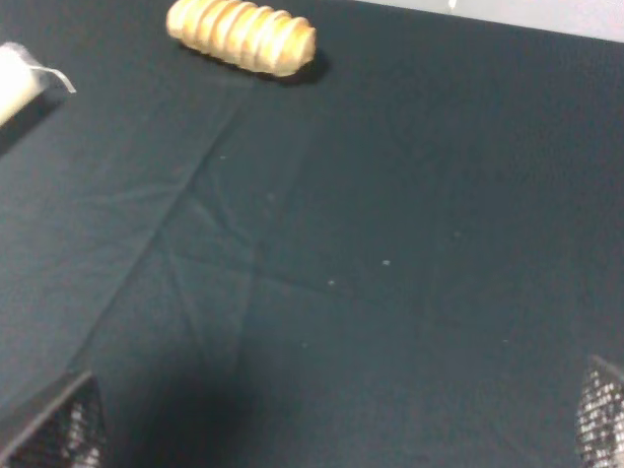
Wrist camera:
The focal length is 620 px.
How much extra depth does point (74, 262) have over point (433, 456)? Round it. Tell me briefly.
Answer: The range offset of point (74, 262) beyond point (433, 456) is 4 inches.
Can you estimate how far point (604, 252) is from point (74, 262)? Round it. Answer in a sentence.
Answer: Measured point to point, point (74, 262) and point (604, 252) are 15 inches apart.
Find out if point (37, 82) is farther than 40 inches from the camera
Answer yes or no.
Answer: no
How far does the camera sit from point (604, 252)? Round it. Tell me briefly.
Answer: Judging by eye, point (604, 252) is 17 inches from the camera.
